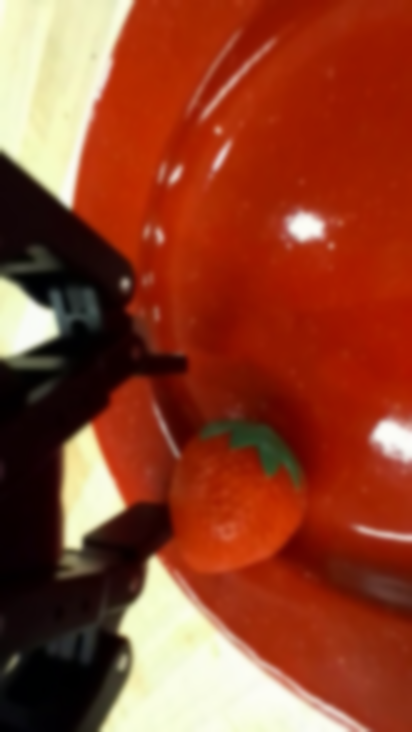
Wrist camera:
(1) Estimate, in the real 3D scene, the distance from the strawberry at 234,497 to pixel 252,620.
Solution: My estimate is 5.7 cm.
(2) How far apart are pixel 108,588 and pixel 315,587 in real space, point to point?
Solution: About 7.6 cm.
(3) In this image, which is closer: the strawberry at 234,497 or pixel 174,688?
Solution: The strawberry at 234,497 is in front.
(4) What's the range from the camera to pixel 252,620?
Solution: About 14.9 cm.
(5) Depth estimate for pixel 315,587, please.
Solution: Somewhere near 14.3 cm.
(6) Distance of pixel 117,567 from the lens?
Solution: Maybe 11.6 cm.
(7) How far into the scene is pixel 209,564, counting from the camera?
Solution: Estimated at 13.3 cm.
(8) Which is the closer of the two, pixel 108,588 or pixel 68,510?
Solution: Going with pixel 108,588.
